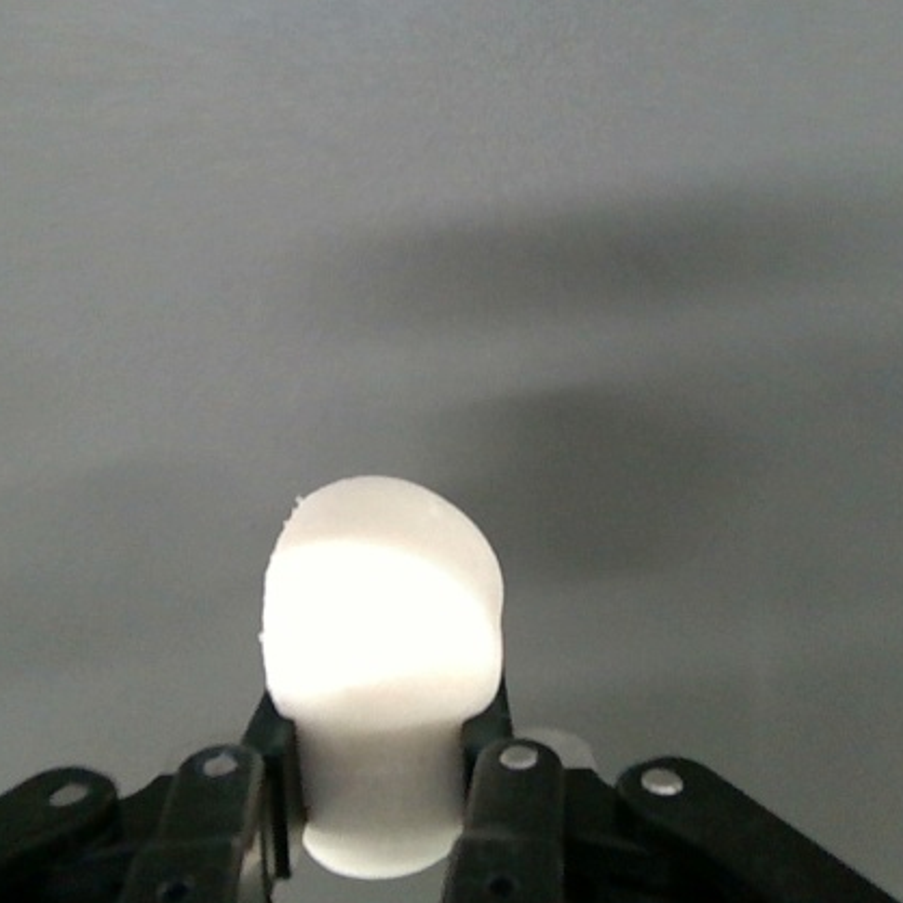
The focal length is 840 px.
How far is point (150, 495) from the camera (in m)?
0.276
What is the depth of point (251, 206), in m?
0.243
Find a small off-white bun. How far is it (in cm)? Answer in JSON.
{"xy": [383, 580], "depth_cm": 12.7}
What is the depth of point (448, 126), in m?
0.236
